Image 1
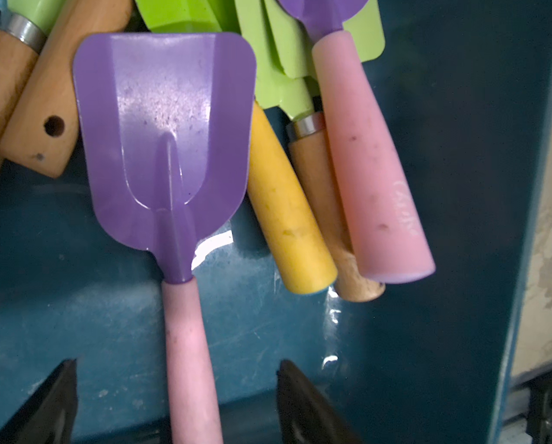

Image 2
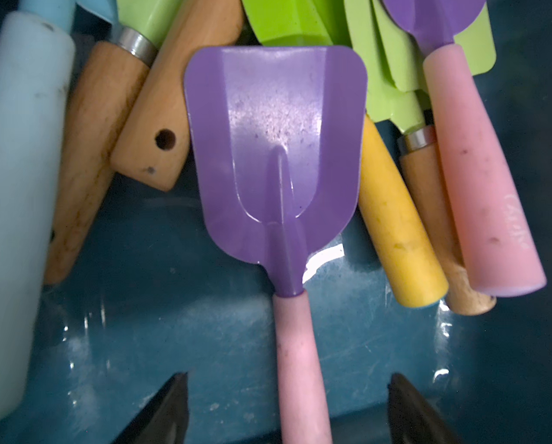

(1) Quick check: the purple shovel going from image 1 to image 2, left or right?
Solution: Right.
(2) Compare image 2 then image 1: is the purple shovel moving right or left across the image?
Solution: Left.
